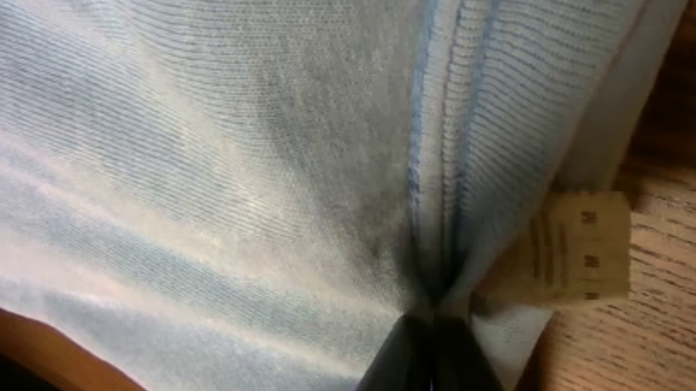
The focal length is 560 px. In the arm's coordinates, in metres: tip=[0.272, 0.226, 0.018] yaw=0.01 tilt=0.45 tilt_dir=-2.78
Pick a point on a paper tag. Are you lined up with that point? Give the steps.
Paper tag: pixel (562, 269)
Spot straight below the gripper: (452, 300)
Offset right in the picture: about 0.018 m
Offset up in the picture: about 0.013 m
Picture right, in the arm's axes = (cos(yaw), sin(yaw)) = (cos(0.01), sin(0.01)) = (1.000, 0.010)
Picture up, in the arm's axes = (-sin(yaw), cos(yaw)) = (-0.010, 1.000)
Move = offset right * picture right + offset up * picture up = 0.018 * (1.000, 0.010) + 0.013 * (-0.010, 1.000) = (0.018, 0.013) m
New position = tip + move = (0.272, 0.226) + (0.018, 0.013) = (0.290, 0.239) m
Distance to move = sqrt(0.018^2 + 0.013^2) = 0.022 m
Lined up (within 0.02 m)? 0.022 >= 0.02, so no
